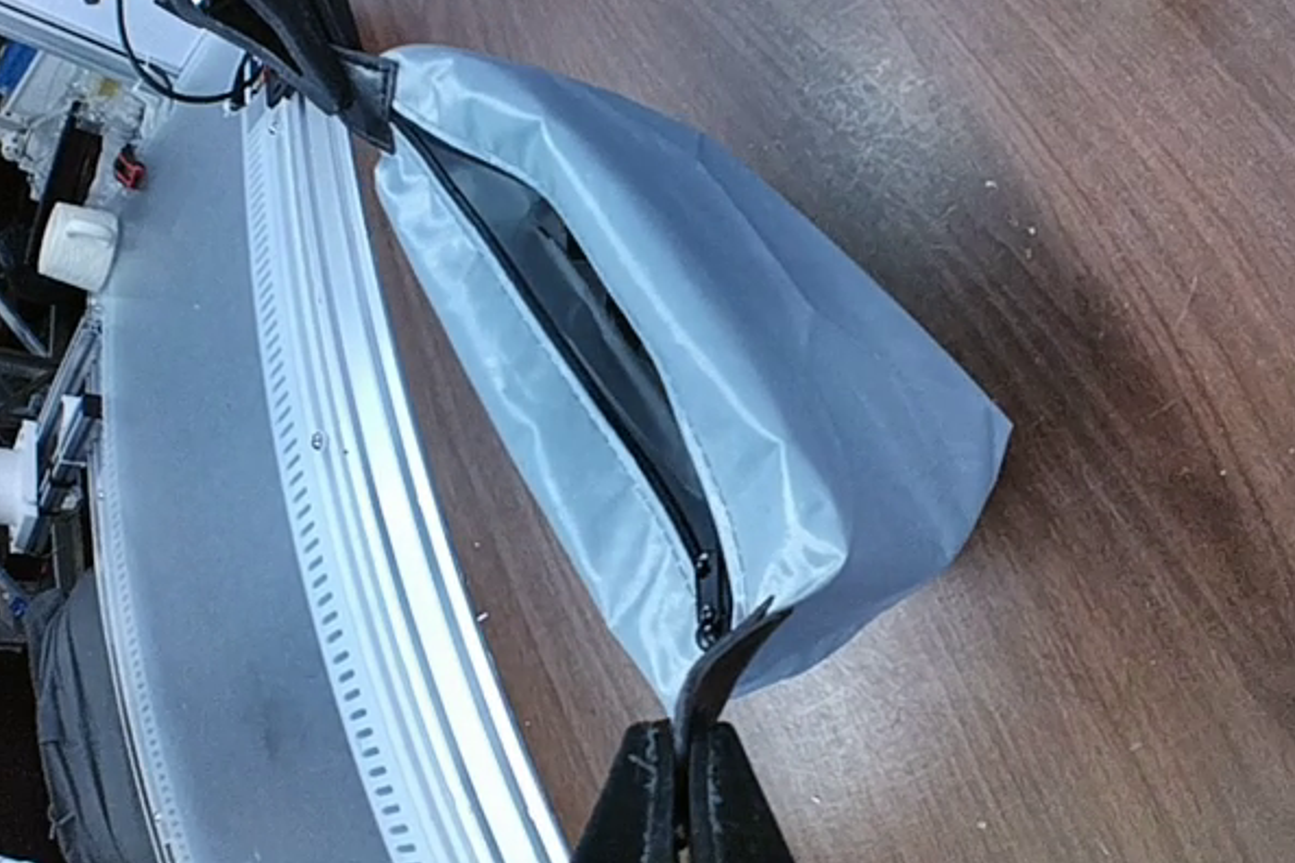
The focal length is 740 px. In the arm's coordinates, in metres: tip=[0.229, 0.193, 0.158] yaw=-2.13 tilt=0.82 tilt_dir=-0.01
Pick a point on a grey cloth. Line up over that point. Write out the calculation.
Grey cloth: at (840, 443)
Where the gripper would land: (911, 627)
Offset right in the picture ≈ 0.015 m (measured in the arm's xy plane; from this camera angle, the point appears left of the landing spot)
Offset up in the picture ≈ 0.046 m
Picture right, in the arm's axes = (cos(yaw), sin(yaw)) = (cos(-2.13), sin(-2.13)) = (-0.531, -0.848)
Picture up, in the arm's axes = (-sin(yaw), cos(yaw)) = (0.848, -0.531)
Move = offset right * picture right + offset up * picture up = 0.015 * (-0.531, -0.848) + 0.046 * (0.848, -0.531) = (0.031, -0.037) m
Target = tip + move = (0.229, 0.193) + (0.031, -0.037) = (0.260, 0.156) m
Length of the move = sqrt(0.031^2 + (-0.037)^2) = 0.048 m
Already lined up (within 0.02 m)? 0.048 >= 0.02, so no
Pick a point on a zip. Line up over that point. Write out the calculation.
Zip: at (690, 513)
Where the gripper would land: (911, 627)
Offset right in the picture ≈ -0.014 m
Offset up in the picture ≈ 0.036 m
Picture right, in the arm's axes = (cos(yaw), sin(yaw)) = (cos(-2.13), sin(-2.13)) = (-0.531, -0.848)
Picture up, in the arm's axes = (-sin(yaw), cos(yaw)) = (0.848, -0.531)
Move = offset right * picture right + offset up * picture up = -0.014 * (-0.531, -0.848) + 0.036 * (0.848, -0.531) = (0.038, -0.007) m
Target = tip + move = (0.229, 0.193) + (0.038, -0.007) = (0.267, 0.186) m
Length of the move = sqrt(0.038^2 + (-0.007)^2) = 0.039 m
Already lined up (within 0.02 m)? 0.039 >= 0.02, so no
